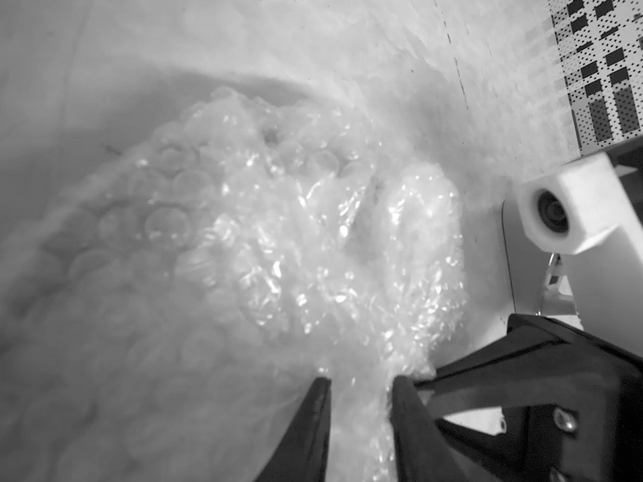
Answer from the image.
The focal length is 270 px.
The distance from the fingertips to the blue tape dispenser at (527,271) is 8.0 inches.
